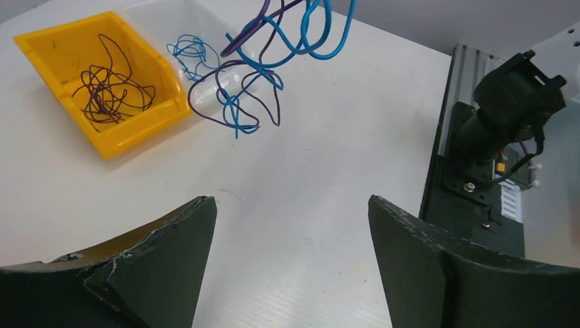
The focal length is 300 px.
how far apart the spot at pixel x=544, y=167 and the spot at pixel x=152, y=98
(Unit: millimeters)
About 617 mm.
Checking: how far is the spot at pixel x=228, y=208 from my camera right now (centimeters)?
About 35.2 cm.
